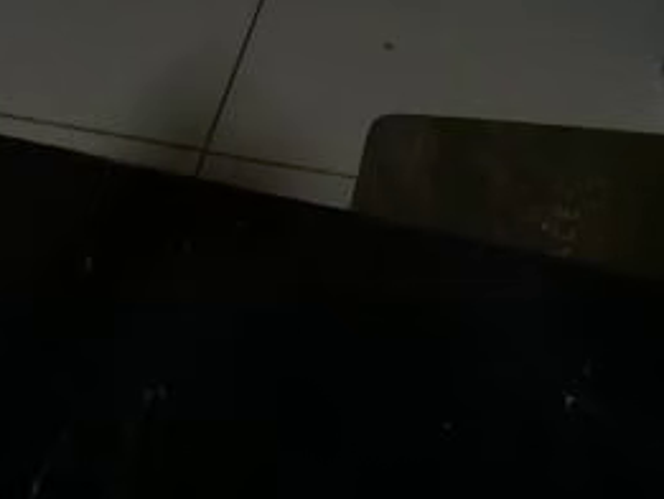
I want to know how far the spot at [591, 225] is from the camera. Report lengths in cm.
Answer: 78.6cm.
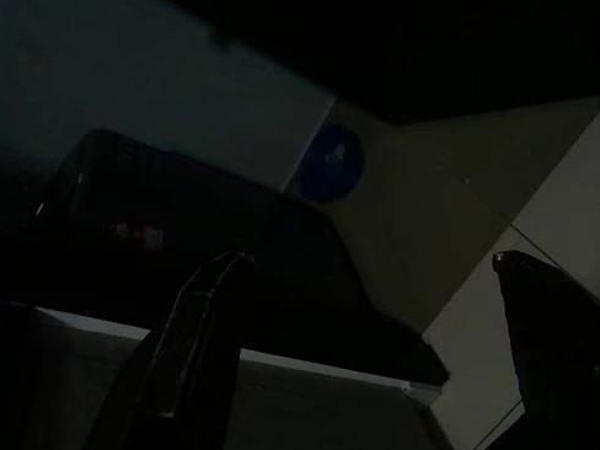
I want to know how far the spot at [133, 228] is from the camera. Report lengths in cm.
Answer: 102.8cm.
